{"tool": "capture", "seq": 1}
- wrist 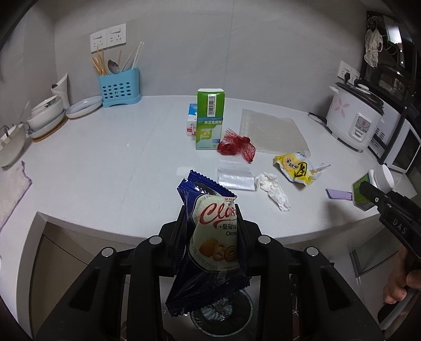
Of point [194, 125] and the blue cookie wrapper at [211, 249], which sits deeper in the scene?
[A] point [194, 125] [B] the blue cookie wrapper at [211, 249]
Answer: A
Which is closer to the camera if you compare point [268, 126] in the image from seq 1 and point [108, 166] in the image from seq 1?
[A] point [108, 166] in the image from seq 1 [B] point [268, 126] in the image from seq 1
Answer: A
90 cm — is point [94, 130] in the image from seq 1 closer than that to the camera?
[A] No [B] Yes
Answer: B
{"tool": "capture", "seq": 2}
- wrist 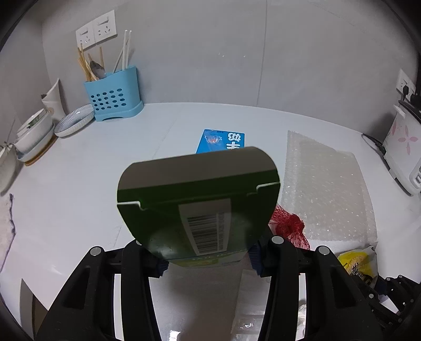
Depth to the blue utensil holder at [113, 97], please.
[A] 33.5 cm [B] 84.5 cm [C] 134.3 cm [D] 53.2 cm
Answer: A
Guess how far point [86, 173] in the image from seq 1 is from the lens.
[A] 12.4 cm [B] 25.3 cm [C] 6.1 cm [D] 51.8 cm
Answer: B
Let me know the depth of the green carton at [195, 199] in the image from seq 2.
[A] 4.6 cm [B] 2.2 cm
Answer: A
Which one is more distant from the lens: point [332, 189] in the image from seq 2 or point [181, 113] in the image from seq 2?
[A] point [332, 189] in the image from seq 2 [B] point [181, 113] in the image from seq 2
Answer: B
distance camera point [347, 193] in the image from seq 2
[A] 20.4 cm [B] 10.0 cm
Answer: A
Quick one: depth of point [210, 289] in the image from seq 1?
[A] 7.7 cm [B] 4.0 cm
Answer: A
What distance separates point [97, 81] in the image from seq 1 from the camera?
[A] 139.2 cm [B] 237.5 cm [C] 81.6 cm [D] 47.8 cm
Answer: D
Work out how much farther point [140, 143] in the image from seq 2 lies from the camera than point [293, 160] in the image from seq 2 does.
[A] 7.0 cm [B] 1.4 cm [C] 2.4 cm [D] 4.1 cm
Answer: D
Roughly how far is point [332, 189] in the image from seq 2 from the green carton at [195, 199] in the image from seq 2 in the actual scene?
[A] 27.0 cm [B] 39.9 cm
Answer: A
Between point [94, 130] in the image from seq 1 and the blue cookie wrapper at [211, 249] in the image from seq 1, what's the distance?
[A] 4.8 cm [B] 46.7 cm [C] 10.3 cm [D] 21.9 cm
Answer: B
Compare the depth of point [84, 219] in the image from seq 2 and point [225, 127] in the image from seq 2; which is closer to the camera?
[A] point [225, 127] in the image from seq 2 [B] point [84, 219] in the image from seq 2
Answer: B
